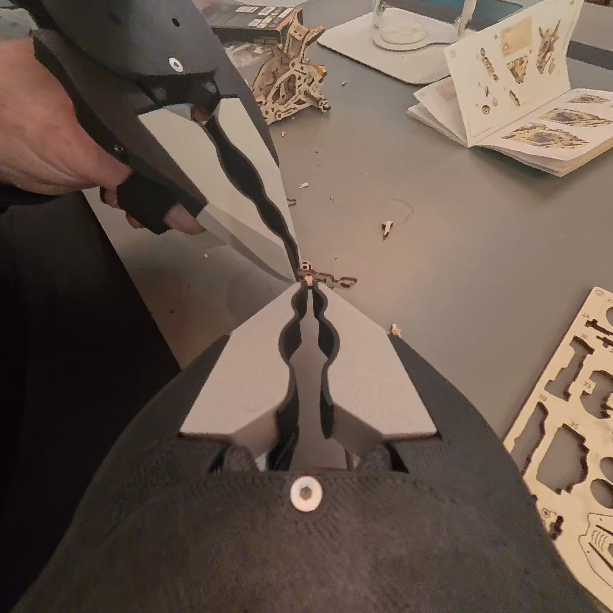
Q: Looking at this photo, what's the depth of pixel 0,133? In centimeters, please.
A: Roughly 12.4 centimeters from the viewpoint.
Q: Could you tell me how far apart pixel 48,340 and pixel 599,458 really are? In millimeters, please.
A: ~356 millimeters
